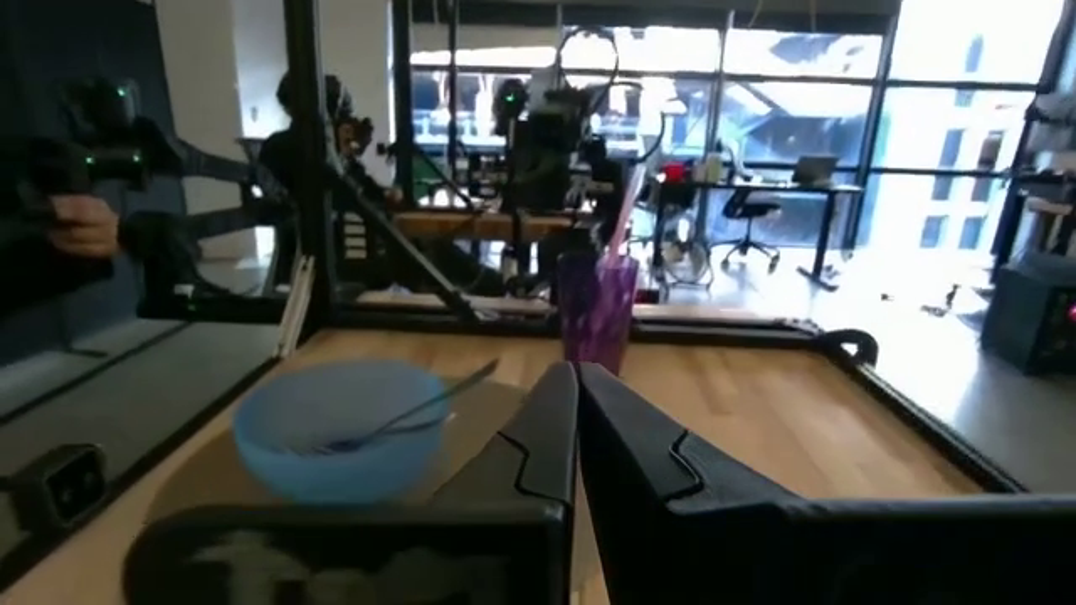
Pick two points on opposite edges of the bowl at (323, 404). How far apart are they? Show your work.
Real size ≈ 15.4 cm
Opposite edges: (232, 432), (441, 432)
Size in the image = 441 - 232 = 209 px
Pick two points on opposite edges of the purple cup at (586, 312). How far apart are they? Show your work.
Real size ≈ 7.8 cm
Opposite edges: (559, 310), (631, 316)
Size in the image = √((631 - 559)² + (316 - 310)²) = 72 px
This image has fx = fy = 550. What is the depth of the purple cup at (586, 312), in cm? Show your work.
Depth = focal length · real size / size in the image = 550 · 7.8 / 72 = 59.6 cm
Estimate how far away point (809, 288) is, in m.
4.210
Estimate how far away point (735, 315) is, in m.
0.874
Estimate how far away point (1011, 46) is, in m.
4.167
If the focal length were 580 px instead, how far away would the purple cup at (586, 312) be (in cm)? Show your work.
Depth = focal length · real size / size in the image = 580 · 7.8 / 72 = 62.8 cm
